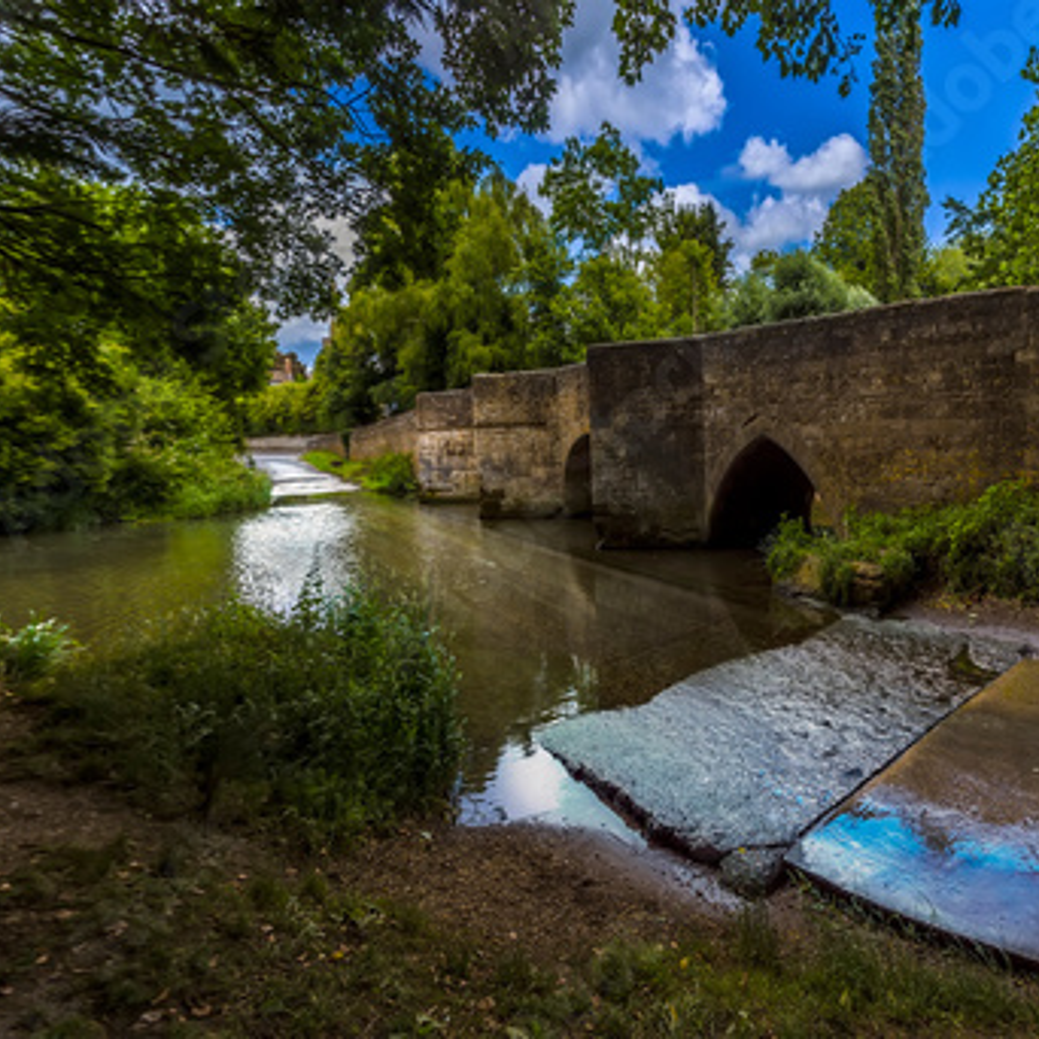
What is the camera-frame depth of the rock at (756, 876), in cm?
303.5
